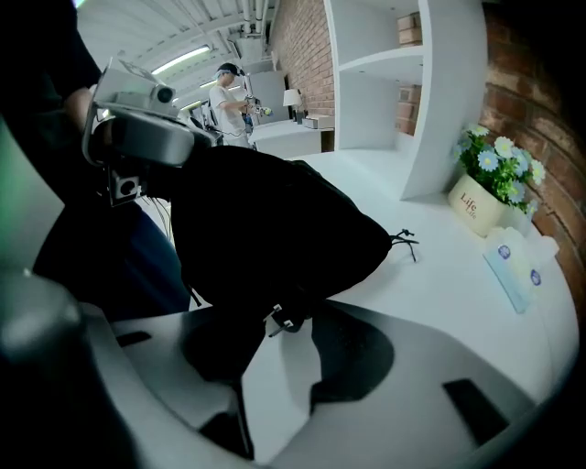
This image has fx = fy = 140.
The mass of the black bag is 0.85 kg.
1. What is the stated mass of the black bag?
The stated mass of the black bag is 0.85 kg.
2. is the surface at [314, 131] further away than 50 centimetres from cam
yes
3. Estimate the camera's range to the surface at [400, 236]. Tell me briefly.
16.9 centimetres, roughly.
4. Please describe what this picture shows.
A wide-angle view from a gripper shows a black drawstring bag above a white desk with shelving, a pot of flowers and a tissue packet, while people and a brick wall are visible beyond.
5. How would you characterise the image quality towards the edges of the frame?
The edges are dark and visibly distorted by the wide-angle lens.
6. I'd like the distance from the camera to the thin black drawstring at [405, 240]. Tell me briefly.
Roughly 16.4 centimetres.
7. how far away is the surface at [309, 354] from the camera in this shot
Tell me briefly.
Somewhere near 10.4 centimetres.
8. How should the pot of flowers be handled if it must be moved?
It should be grasped gently by the pot and kept upright, so that the flowers are not crushed.
